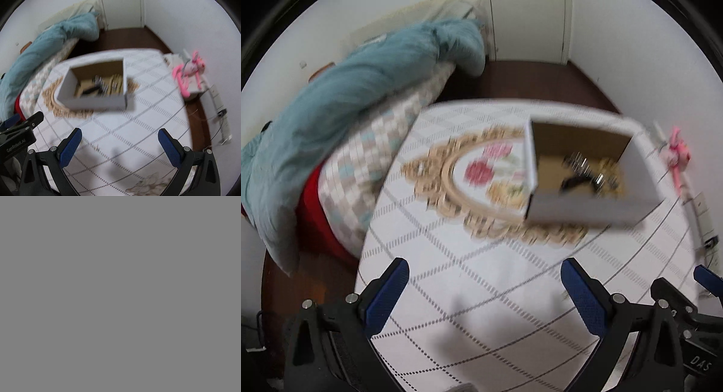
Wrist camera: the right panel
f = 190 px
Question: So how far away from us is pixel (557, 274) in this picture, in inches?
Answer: 7.6in

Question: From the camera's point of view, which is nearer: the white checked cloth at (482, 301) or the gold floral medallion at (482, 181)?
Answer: The white checked cloth

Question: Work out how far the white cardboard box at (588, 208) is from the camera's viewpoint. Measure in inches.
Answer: 7.1in

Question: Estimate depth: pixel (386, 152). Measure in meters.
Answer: 0.330m

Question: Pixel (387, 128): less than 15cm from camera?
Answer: No

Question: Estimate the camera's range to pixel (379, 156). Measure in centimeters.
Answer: 31.8cm

